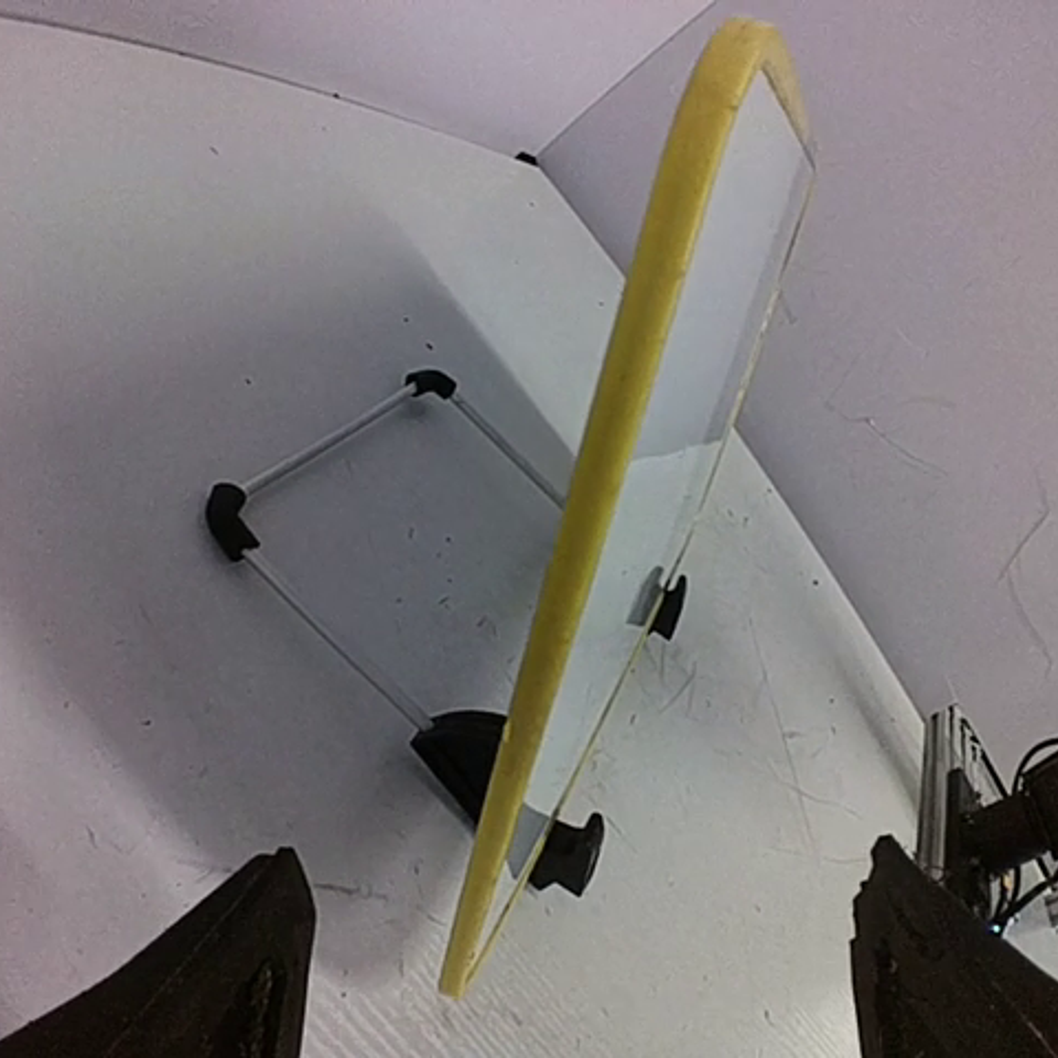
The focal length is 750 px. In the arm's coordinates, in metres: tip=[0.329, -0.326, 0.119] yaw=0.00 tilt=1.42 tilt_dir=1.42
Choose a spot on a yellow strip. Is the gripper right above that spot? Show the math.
Yellow strip: pixel (746, 49)
Spot straight below the gripper: (244, 996)
Gap right in the image ≈ -0.057 m (measured in the arm's xy plane; from this camera angle, the point appears right of the landing spot)
Gap up in the image ≈ 0.041 m
Image right, in the arm's axes = (cos(yaw), sin(yaw)) = (cos(0.00), sin(0.00)) = (1.000, 0.000)
Image up, in the arm's axes = (-sin(yaw), cos(yaw)) = (0.000, 1.000)
Move = gap right × image right + gap up × image up = -0.057 × (1.000, 0.000) + 0.041 × (0.000, 1.000) = (-0.057, 0.041) m
Goal = tip + move = (0.329, -0.326) + (-0.057, 0.041) = (0.272, -0.285) m
Length of the move = √((-0.057)² + 0.041²) = 0.070 m
Lined up (within 0.02 m)? 0.070 ≥ 0.02, so no
